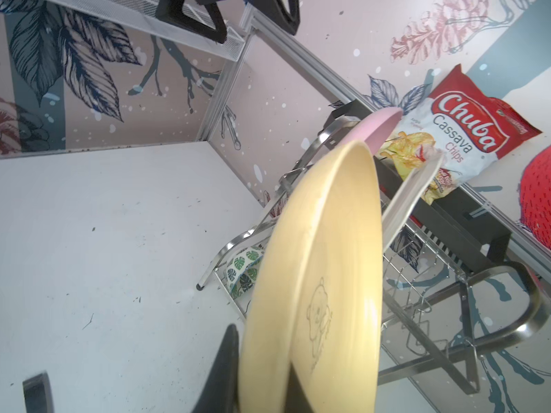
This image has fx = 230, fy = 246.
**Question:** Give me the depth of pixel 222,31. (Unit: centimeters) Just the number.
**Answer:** 26.2

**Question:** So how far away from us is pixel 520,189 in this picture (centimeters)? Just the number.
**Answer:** 52.4

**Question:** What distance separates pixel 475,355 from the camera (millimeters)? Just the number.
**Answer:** 293

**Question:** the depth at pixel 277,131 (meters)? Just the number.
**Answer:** 0.770

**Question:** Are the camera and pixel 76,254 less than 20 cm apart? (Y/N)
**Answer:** N

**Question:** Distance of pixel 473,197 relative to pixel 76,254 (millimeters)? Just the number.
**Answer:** 786

